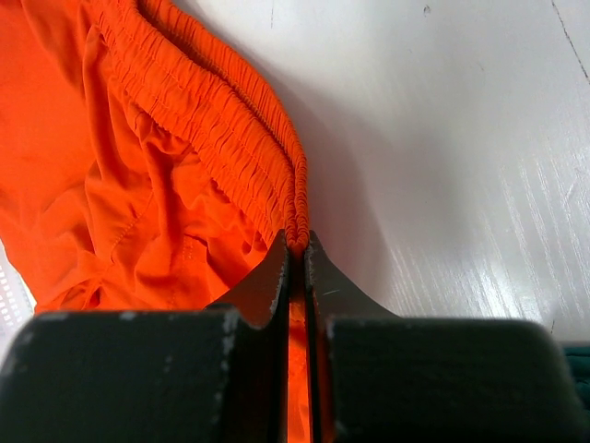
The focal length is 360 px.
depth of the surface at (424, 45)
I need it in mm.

161 mm

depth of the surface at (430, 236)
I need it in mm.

172 mm

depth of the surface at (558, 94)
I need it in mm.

137 mm

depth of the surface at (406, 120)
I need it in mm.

170 mm

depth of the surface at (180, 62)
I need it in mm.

204 mm

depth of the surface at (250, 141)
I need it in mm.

189 mm

